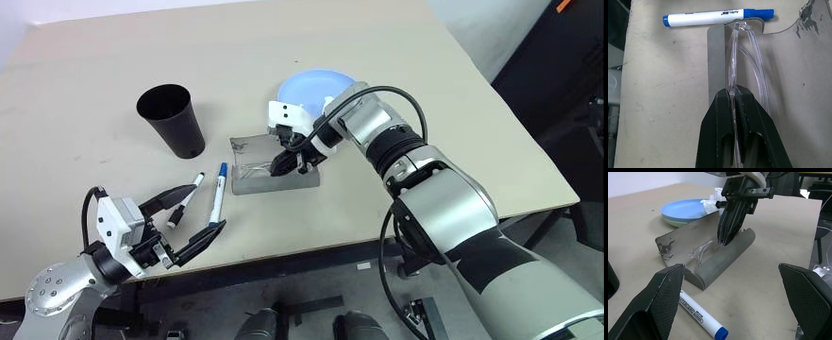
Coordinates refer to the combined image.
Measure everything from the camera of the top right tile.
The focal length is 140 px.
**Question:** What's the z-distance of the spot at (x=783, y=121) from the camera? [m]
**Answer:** Roughly 0.119 m

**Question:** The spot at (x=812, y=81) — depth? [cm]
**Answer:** Roughly 12.4 cm

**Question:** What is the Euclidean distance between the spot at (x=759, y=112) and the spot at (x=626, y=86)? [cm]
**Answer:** Roughly 15.7 cm

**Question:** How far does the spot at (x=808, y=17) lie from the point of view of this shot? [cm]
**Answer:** Roughly 14.1 cm

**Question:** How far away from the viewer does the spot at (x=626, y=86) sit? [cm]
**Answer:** Roughly 16.0 cm

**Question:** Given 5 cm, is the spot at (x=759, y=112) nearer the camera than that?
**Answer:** No

